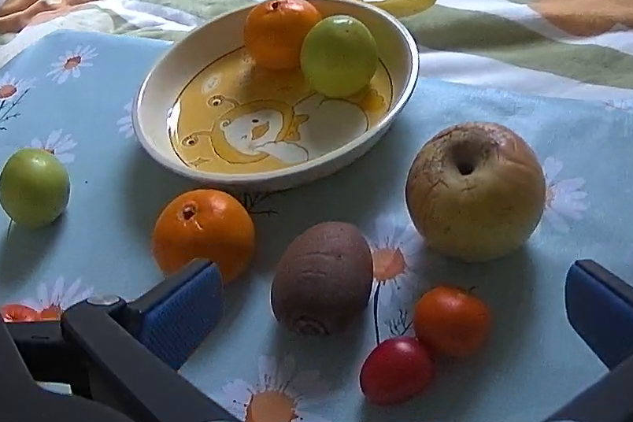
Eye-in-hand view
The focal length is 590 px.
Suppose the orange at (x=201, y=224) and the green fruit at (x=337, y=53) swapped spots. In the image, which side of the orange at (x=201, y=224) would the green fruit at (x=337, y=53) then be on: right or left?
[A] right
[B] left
B
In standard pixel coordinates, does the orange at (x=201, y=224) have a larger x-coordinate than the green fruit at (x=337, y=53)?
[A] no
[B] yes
A
